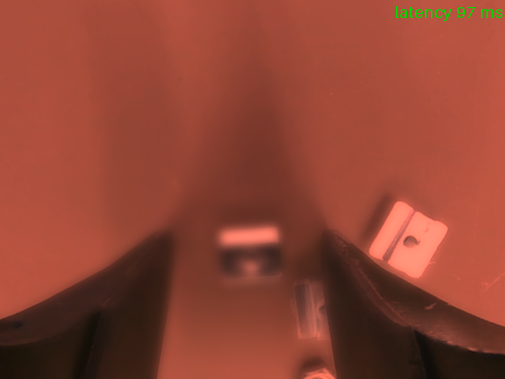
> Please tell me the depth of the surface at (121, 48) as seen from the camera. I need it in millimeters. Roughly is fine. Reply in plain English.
Roughly 140 millimetres from the viewpoint.
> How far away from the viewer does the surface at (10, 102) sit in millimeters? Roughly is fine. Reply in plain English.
Approximately 143 millimetres.
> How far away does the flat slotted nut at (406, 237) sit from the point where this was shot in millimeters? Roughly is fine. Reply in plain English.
Estimated at 148 millimetres.
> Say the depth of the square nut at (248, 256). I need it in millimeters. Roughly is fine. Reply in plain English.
I'd say 148 millimetres.
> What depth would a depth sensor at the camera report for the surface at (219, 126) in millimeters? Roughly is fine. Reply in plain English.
I'd estimate 145 millimetres.
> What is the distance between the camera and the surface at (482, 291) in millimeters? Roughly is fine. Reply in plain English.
156 millimetres, roughly.
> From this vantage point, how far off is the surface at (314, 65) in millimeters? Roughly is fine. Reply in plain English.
Maybe 142 millimetres.
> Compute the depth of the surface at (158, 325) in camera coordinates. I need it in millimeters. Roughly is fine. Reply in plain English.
It's roughly 126 millimetres from the lens.
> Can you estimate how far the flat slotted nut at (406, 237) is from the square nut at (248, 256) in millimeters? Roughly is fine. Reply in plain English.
Somewhere around 52 millimetres.
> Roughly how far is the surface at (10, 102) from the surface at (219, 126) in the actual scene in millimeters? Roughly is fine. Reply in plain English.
Approximately 68 millimetres.
